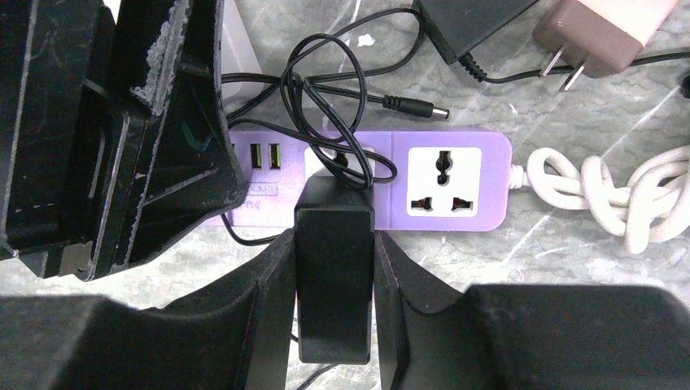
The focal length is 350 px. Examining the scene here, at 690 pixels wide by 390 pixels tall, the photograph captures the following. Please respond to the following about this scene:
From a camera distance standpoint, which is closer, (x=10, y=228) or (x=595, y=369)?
(x=595, y=369)

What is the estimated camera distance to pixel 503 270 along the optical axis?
8.20 inches

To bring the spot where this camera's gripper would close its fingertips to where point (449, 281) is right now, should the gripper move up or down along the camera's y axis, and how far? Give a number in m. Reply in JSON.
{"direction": "down", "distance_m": 0.034}

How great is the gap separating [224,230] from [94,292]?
0.105 metres

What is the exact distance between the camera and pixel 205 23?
0.305 ft

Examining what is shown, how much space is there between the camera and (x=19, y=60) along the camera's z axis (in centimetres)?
6.6

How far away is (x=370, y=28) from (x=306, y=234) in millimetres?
117

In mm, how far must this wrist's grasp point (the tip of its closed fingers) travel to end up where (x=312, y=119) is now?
77

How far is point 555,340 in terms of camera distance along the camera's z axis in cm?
3.1

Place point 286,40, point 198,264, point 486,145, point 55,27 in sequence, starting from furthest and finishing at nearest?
1. point 198,264
2. point 286,40
3. point 486,145
4. point 55,27

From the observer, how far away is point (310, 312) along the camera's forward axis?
138 millimetres

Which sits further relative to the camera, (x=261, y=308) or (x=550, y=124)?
(x=550, y=124)

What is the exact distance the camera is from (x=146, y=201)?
0.340ft

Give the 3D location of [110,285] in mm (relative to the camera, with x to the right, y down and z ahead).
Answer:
(-160, 61, 231)

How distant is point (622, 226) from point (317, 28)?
0.614ft

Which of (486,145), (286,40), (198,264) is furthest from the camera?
(198,264)

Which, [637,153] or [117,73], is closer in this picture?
[117,73]

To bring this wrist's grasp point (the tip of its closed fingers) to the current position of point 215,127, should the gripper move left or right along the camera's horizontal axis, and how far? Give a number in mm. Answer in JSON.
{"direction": "left", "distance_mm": 41}

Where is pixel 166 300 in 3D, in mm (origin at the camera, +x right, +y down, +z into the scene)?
(-122, 70, 231)

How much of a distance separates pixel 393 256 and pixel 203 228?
0.149 metres

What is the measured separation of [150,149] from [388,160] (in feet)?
0.330

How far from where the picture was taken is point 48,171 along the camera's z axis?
7.7 centimetres

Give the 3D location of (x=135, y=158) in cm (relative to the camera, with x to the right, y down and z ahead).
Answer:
(-5.4, -0.9, 8.7)

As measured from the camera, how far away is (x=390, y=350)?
8.1 centimetres

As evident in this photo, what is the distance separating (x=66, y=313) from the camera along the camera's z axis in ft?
0.108

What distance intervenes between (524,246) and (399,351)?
6.43 inches

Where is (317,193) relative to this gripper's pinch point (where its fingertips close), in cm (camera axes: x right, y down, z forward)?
(-0.8, -1.9, -0.8)
